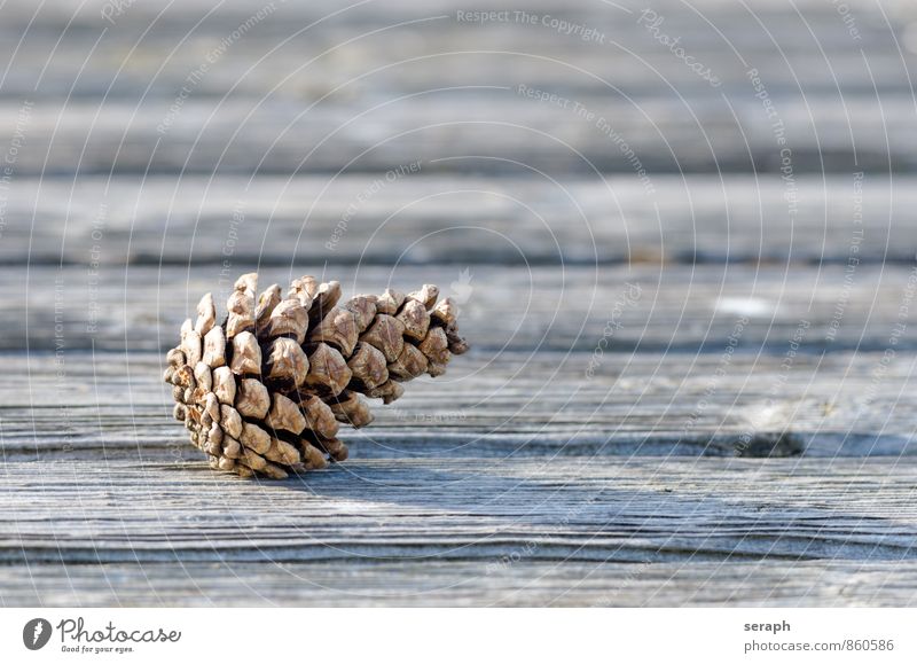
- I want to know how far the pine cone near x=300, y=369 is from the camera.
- 332 mm, roughly.
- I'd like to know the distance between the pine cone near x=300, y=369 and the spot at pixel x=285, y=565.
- About 41 mm apart.
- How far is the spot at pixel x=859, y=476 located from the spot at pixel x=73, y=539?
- It comes to 142 mm.
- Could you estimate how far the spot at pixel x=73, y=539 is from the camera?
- The camera is 310 mm from the spot at pixel x=73, y=539.
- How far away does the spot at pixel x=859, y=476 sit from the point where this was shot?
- Roughly 349 mm.
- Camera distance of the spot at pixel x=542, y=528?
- 319 mm or so.
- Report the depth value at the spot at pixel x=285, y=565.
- It's 305 mm away.
